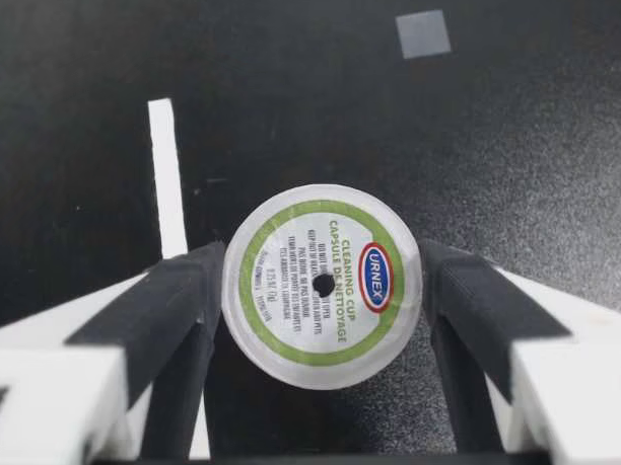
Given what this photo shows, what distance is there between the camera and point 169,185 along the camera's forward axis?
0.23 metres

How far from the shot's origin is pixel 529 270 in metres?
0.22

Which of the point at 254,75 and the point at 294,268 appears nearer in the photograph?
the point at 294,268

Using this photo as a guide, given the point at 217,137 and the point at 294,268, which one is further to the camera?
the point at 217,137

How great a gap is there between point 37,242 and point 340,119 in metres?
0.12

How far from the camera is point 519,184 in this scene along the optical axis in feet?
0.75

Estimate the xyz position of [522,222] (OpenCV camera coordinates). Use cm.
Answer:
(7.4, -0.4, 22.5)

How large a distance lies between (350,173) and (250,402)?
87 millimetres

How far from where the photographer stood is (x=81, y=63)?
0.815 feet

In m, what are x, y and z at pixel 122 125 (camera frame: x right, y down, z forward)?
(-0.070, -0.040, 0.242)

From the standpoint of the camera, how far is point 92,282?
0.754 ft

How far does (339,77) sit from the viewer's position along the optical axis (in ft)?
0.79

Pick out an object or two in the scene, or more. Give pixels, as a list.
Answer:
- capsule [323, 287]

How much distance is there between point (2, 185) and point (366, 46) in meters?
0.14

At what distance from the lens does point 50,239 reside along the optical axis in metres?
0.23

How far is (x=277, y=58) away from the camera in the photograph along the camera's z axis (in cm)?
24.4
